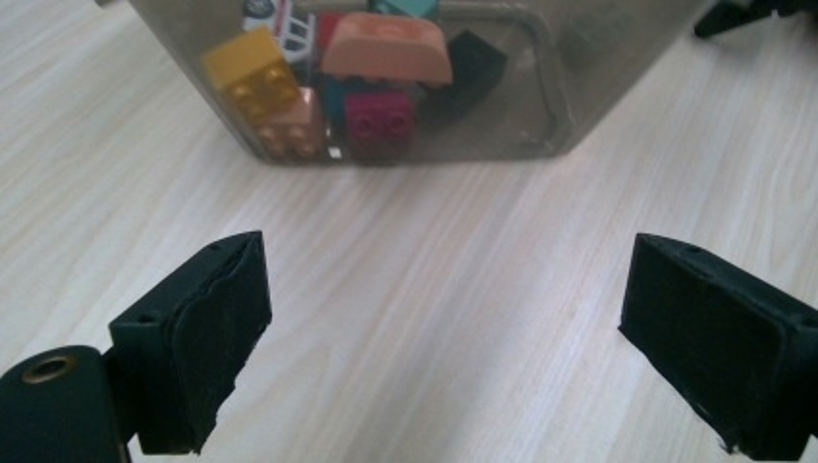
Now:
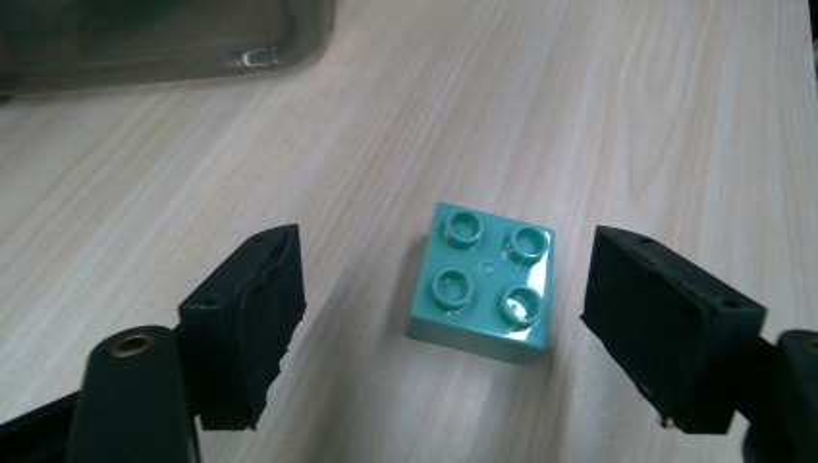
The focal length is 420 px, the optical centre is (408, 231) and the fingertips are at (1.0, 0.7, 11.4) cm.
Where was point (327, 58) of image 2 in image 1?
[575, 149]
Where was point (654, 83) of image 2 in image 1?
[797, 185]
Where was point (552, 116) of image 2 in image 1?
[722, 204]
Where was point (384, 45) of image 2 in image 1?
[611, 141]
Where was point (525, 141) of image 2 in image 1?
[702, 221]
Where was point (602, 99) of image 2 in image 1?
[758, 194]
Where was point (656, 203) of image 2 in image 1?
[788, 273]
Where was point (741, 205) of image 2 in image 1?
out of view
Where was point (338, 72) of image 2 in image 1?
[583, 159]
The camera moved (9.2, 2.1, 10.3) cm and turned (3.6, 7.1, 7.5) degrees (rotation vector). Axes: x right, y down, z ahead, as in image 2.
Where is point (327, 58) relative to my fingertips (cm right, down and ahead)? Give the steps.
In image 1: (575, 149)
Lens distortion: small
Without the rotation = (575, 149) rotated by (-3.6, -7.1, -7.5) degrees = (506, 162)
Disparity in x = 506 - 327 = 179 px
Pixels from centre = 506 - 408 = 98 px
Depth = (focal length * move right - pixels from centre * move ahead) / disparity = (420 * 9.2 - 98 * 10.3) / 179 = (3864 - 1009.4) / 179 = 2854.6 / 179 = 15.9 cm
Right of the camera = (x - centre x) * depth / focal length = (327 - 408) * 15.9 / 420 = -3.1 cm
Down from the camera = (y - centre y) * depth / focal length = (58 - 231) * 15.9 / 420 = -6.5 cm
Offset = (right, down, depth) - fingertips = (-3.1, -6.5, 15.9) - (1.0, 0.7, 11.4) = (-4.1, -7.2, 4.5) cm
Is that point where the fingertips would close? no
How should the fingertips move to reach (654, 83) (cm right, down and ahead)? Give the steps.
In image 1: (797, 185)
Lens distortion: small
Without the rotation = (797, 185) rotated by (-3.6, -7.1, -7.5) degrees = (701, 173)
Disparity in y = 173 - 83 = 90 px
Pixels from centre = 173 - 231 = -58 px
Depth = (focal length * move down - pixels from centre * move ahead) / disparity = (420 * 2.1 - (-58) * 10.3) / 90 = (882 - (-597.4)) / 90 = 1479.4 / 90 = 16.4 cm
Right of the camera = (x - centre x) * depth / focal length = (654 - 408) * 16.4 / 420 = 9.6 cm
Down from the camera = (y - centre y) * depth / focal length = (83 - 231) * 16.4 / 420 = -5.8 cm
Offset = (right, down, depth) - fingertips = (9.6, -5.8, 16.4) - (1.0, 0.7, 11.4) = (8.6, -6.5, 5.0) cm
Is that point where the fingertips would close? no
